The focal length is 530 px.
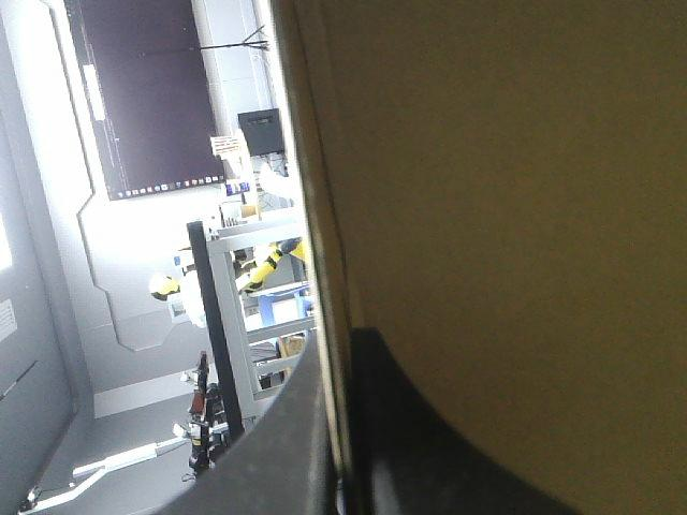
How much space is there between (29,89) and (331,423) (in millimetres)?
4426

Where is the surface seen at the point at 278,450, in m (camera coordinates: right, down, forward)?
(-0.008, 0.030, 0.073)

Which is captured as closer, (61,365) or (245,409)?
(245,409)

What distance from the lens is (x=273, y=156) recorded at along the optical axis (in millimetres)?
4042

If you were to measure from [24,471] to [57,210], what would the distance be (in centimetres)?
176.1

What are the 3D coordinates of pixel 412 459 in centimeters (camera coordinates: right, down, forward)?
(1.0, 3.0, 6.9)

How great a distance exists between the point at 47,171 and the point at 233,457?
4379 mm

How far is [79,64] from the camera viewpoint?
379.6 cm

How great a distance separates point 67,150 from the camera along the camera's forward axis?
12.803ft

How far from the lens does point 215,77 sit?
411.0cm

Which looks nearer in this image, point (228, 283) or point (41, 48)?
point (228, 283)

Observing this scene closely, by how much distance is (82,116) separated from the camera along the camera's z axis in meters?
3.859

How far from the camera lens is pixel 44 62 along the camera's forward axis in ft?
12.435

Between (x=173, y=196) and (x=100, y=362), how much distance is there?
141.7 centimetres

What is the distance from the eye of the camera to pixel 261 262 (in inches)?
123.89

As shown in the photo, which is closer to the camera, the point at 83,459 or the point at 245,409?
the point at 245,409

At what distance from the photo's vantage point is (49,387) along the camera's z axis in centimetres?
378.7
